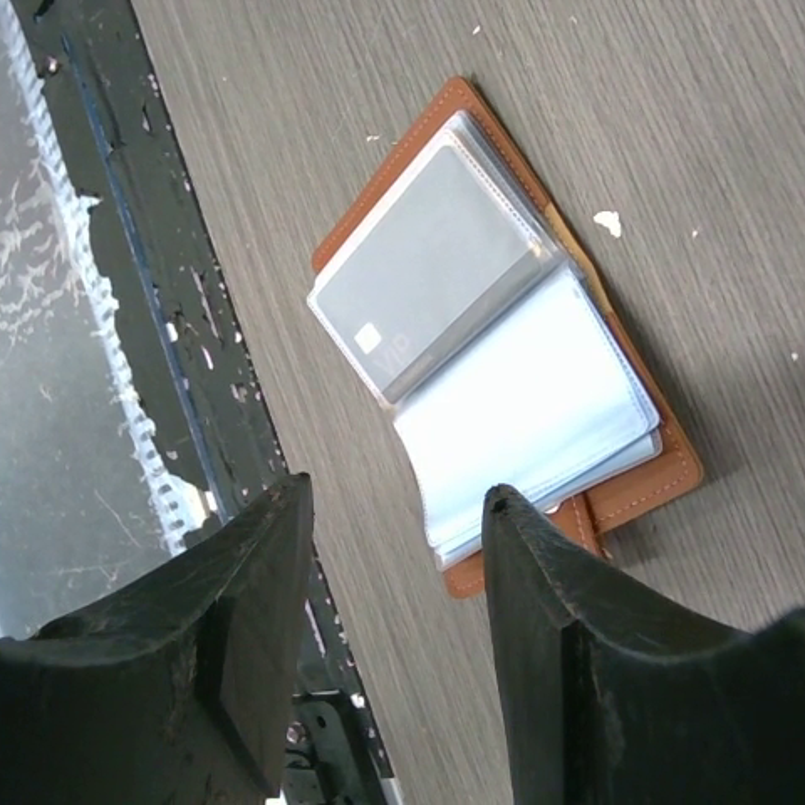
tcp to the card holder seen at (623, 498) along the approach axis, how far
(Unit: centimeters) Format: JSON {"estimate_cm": 3.7}
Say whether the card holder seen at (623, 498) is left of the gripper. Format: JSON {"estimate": false}
